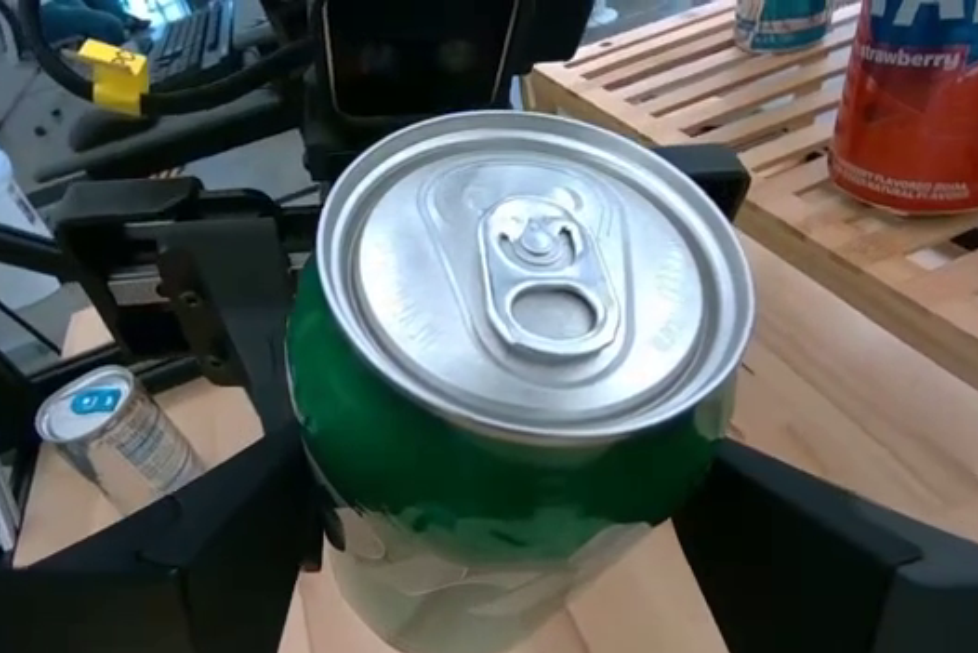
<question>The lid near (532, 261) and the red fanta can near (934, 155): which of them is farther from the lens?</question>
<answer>red fanta can</answer>
